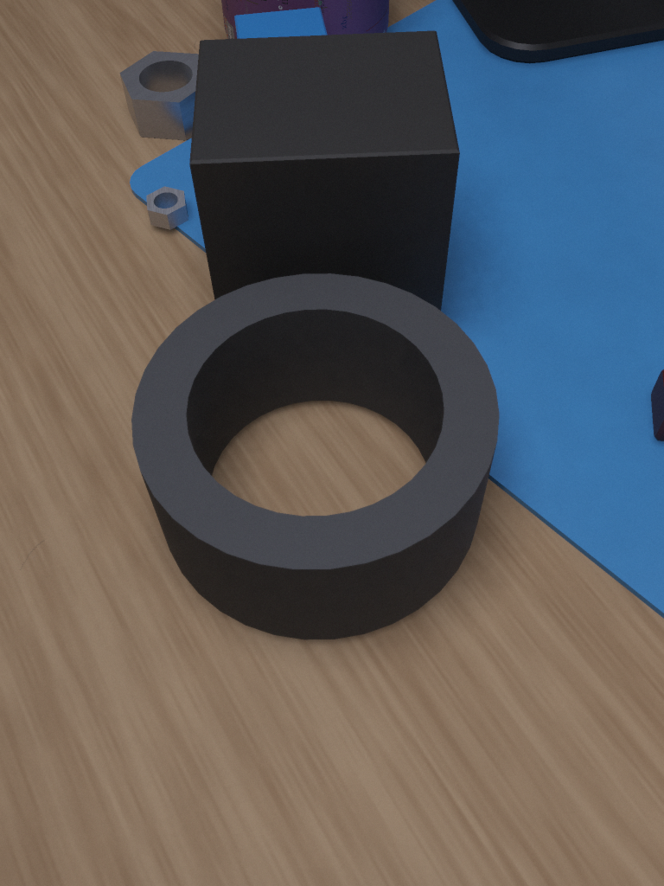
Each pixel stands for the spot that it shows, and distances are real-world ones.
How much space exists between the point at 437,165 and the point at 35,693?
201 millimetres

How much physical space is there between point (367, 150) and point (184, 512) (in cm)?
12.1

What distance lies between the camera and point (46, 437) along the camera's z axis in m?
0.32

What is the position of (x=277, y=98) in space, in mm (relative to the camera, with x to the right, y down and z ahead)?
(-17, -110, 279)

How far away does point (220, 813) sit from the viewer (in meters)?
0.24

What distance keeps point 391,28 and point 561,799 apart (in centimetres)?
38.2

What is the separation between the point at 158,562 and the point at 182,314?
4.32 inches

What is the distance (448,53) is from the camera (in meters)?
0.44

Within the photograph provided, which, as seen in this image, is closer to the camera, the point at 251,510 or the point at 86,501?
the point at 251,510

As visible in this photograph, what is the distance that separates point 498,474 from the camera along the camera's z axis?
0.983 feet

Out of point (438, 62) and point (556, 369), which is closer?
point (438, 62)

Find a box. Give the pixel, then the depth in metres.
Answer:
[325, 159], 0.263 metres

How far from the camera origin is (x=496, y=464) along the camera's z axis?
0.991 ft

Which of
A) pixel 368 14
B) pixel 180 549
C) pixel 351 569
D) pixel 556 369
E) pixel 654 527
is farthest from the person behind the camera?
pixel 368 14

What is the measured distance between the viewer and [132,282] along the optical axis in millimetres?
359

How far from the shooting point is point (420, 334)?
10.73 inches

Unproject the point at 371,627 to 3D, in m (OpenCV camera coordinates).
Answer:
(0.012, 0.056, 0.266)

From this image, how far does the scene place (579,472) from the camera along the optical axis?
0.30 meters
